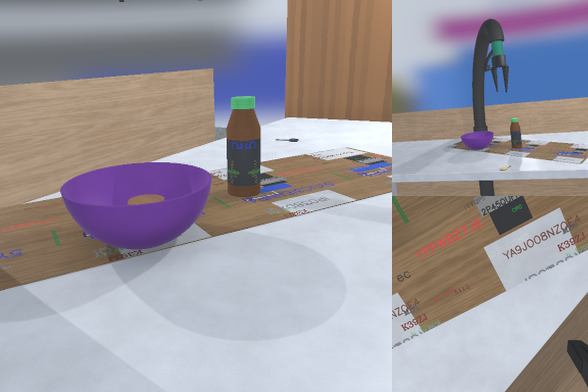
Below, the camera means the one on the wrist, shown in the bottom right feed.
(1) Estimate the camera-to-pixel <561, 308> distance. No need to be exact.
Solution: 373 millimeters.
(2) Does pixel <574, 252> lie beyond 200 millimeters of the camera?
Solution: Yep.
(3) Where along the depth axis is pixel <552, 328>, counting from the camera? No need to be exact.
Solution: 381 millimeters.
